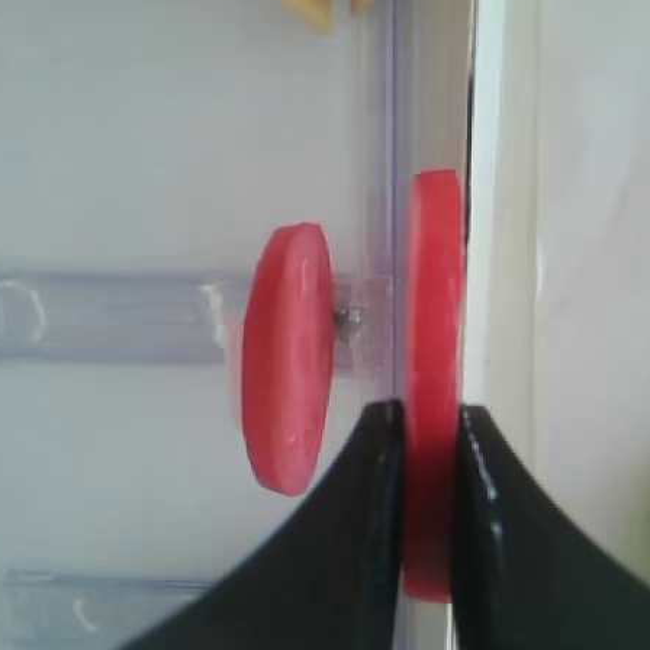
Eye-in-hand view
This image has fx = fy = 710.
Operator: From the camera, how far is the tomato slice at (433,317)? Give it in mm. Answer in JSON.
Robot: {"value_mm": 103}
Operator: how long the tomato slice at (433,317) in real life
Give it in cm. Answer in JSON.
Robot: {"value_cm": 6.6}
